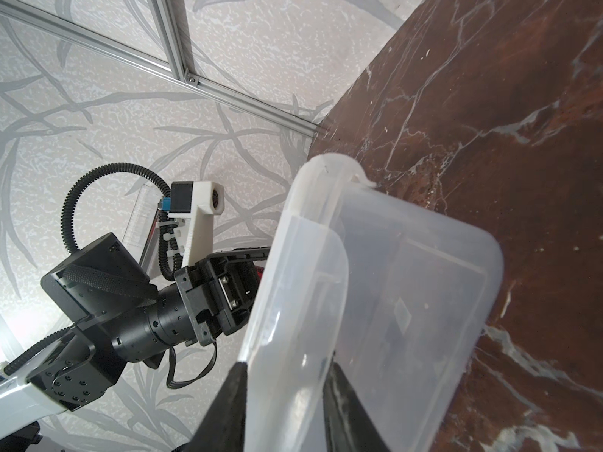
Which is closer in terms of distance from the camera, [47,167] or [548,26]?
[548,26]

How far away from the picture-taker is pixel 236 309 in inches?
8.34

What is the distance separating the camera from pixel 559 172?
143 millimetres

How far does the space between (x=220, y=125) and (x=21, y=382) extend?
2.155 ft

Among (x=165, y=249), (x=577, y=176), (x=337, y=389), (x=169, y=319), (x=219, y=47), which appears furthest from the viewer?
(x=219, y=47)

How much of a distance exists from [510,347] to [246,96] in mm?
756

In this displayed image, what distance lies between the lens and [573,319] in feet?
0.400

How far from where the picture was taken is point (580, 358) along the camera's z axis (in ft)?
0.382

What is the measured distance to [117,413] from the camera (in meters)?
0.647

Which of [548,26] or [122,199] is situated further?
[122,199]

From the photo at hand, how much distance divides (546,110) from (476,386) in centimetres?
15.3

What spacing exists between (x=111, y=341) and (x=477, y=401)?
302 millimetres

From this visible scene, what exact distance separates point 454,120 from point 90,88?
845 mm

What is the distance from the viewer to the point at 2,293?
1.903 feet

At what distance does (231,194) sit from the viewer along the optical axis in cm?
73.9

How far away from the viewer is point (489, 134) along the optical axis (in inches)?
7.46

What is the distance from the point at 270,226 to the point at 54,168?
58.3cm

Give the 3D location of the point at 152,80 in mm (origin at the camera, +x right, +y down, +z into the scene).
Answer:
(-414, -375, 681)

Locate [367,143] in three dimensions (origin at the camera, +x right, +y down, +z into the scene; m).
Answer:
(0.093, -0.110, 0.375)

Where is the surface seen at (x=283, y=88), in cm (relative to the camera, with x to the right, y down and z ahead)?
(-4.9, -32.6, 65.1)

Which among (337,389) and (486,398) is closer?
(337,389)

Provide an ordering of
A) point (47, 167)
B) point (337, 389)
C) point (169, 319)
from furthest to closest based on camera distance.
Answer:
point (47, 167), point (169, 319), point (337, 389)

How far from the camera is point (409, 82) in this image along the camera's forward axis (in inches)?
12.25
